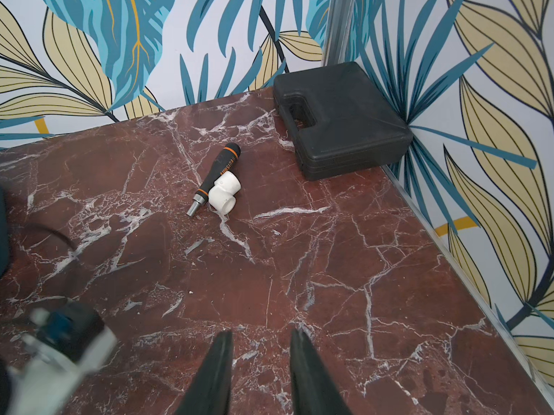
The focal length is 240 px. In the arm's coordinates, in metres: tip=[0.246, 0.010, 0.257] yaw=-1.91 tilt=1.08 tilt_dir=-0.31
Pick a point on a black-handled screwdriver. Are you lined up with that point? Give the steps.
Black-handled screwdriver: pixel (228, 155)
Spot straight below the gripper: (271, 374)
Offset right in the picture: about -0.071 m
Offset up in the picture: about 0.310 m
Picture right, in the arm's axes = (cos(yaw), sin(yaw)) = (cos(-1.91), sin(-1.91)) = (-0.333, -0.943)
Picture up, in the arm's axes = (-sin(yaw), cos(yaw)) = (0.943, -0.333)
Move = offset right * picture right + offset up * picture up = -0.071 * (-0.333, -0.943) + 0.310 * (0.943, -0.333) = (0.316, -0.036) m
New position = tip + move = (0.246, 0.010) + (0.316, -0.036) = (0.562, -0.026) m
Distance to move = sqrt(0.316^2 + (-0.036)^2) = 0.318 m
Lined up (within 0.02 m)? 0.318 >= 0.02, so no
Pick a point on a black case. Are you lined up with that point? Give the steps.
Black case: pixel (350, 135)
Spot straight below the gripper: (271, 374)
Offset right in the picture: about 0.139 m
Offset up in the picture: about 0.311 m
Picture right, in the arm's axes = (cos(yaw), sin(yaw)) = (cos(-1.91), sin(-1.91)) = (-0.333, -0.943)
Picture up, in the arm's axes = (-sin(yaw), cos(yaw)) = (0.943, -0.333)
Move = offset right * picture right + offset up * picture up = 0.139 * (-0.333, -0.943) + 0.311 * (0.943, -0.333) = (0.247, -0.235) m
New position = tip + move = (0.246, 0.010) + (0.247, -0.235) = (0.493, -0.225) m
Distance to move = sqrt(0.247^2 + (-0.235)^2) = 0.341 m
Lined up (within 0.02 m)? 0.341 >= 0.02, so no
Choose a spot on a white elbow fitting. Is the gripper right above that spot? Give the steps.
White elbow fitting: pixel (221, 200)
Spot straight below the gripper: (271, 374)
Offset right in the picture: about -0.077 m
Offset up in the picture: about 0.220 m
Picture right, in the arm's axes = (cos(yaw), sin(yaw)) = (cos(-1.91), sin(-1.91)) = (-0.333, -0.943)
Picture up, in the arm's axes = (-sin(yaw), cos(yaw)) = (0.943, -0.333)
Move = offset right * picture right + offset up * picture up = -0.077 * (-0.333, -0.943) + 0.220 * (0.943, -0.333) = (0.233, -0.001) m
New position = tip + move = (0.246, 0.010) + (0.233, -0.001) = (0.479, 0.009) m
Distance to move = sqrt(0.233^2 + (-0.001)^2) = 0.233 m
Lined up (within 0.02 m)? 0.233 >= 0.02, so no
